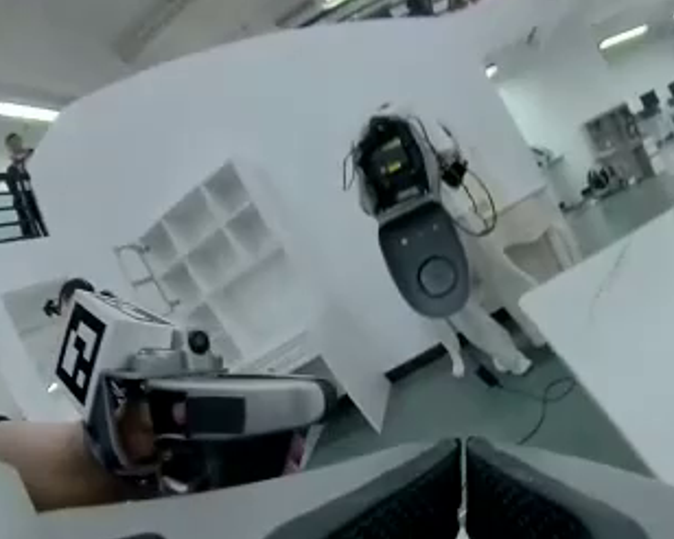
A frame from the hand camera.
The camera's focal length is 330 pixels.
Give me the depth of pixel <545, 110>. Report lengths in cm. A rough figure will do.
352 centimetres
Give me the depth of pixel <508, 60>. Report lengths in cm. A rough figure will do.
355 centimetres
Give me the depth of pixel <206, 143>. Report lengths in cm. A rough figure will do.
241 centimetres
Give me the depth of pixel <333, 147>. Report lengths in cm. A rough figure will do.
223 centimetres
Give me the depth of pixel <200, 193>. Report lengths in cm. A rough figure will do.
234 centimetres
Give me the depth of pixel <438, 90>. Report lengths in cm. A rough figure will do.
198 centimetres
